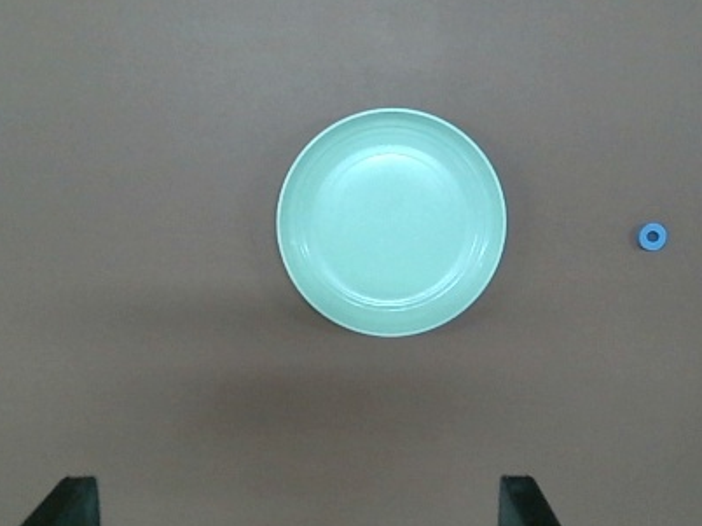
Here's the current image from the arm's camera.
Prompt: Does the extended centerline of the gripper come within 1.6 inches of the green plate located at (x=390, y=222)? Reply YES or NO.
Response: NO

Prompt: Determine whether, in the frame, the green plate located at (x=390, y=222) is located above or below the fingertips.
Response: above

